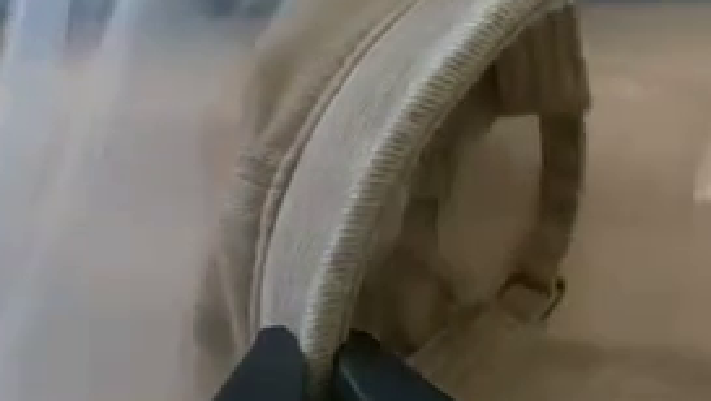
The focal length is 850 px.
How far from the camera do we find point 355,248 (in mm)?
98

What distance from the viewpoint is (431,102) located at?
0.10 metres

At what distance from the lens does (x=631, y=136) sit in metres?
0.34

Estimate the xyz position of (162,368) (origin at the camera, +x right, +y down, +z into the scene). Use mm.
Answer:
(-83, 72, 354)

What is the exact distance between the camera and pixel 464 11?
10.6cm

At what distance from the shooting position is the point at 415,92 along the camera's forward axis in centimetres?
9.9

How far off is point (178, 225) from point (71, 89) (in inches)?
3.73

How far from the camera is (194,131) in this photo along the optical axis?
38.7 centimetres

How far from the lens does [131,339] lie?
361 millimetres

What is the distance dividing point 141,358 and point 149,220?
6.3 centimetres

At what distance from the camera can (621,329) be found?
31.9cm

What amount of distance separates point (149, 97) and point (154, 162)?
3.3cm

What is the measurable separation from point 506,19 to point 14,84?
35.9 centimetres

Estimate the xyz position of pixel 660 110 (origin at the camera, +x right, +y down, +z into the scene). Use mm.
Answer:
(116, -34, 344)

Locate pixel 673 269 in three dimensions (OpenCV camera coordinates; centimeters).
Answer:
(11.4, 2.6, 32.3)

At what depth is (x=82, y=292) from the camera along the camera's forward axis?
37.1cm
